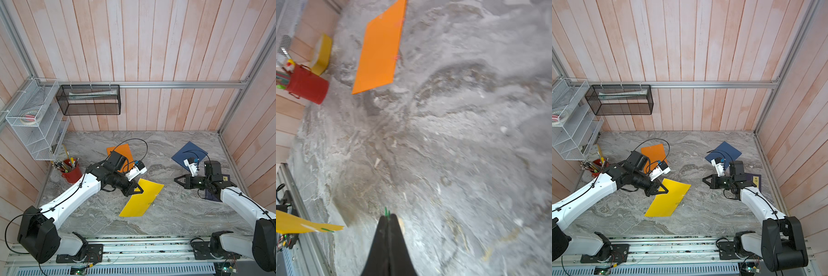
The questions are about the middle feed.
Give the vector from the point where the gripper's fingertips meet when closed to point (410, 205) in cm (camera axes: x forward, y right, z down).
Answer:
(13.4, 0.8, 4.2)

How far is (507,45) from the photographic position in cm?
20.9

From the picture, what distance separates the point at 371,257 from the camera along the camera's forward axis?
6.2cm

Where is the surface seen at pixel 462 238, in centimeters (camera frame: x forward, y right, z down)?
(18.4, 5.2, 10.5)

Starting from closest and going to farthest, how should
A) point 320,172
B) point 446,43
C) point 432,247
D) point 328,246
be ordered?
point 432,247 → point 446,43 → point 328,246 → point 320,172

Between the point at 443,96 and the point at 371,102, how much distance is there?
173mm

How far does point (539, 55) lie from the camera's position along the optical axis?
18.8 cm

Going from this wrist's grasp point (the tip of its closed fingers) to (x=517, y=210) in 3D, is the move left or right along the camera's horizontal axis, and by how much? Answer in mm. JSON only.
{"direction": "right", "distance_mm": 112}

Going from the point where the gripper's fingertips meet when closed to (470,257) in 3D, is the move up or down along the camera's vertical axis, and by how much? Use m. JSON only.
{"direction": "down", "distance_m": 0.069}

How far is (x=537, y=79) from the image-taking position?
18.4 centimetres

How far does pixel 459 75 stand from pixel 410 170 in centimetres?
14.9

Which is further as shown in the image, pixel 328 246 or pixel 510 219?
pixel 328 246

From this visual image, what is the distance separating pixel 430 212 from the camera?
210mm

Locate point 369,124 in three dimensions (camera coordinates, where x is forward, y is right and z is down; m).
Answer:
(0.326, -0.099, -0.028)

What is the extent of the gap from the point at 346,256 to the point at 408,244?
148mm

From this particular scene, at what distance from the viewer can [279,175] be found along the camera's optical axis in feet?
1.987

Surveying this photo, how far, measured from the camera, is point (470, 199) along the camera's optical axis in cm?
18.9

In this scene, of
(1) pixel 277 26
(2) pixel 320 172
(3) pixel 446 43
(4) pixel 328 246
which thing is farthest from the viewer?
(1) pixel 277 26

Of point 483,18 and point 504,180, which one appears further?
point 483,18

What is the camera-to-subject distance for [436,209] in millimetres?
207

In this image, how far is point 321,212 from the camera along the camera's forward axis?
0.353 m

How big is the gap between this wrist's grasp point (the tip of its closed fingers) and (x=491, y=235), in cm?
12.7

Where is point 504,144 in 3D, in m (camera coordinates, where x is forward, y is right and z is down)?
(0.185, 0.095, 0.006)

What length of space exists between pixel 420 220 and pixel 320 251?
27.7cm

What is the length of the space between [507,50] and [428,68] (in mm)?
110

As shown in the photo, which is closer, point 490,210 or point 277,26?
point 490,210

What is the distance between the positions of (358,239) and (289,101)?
25.16 inches
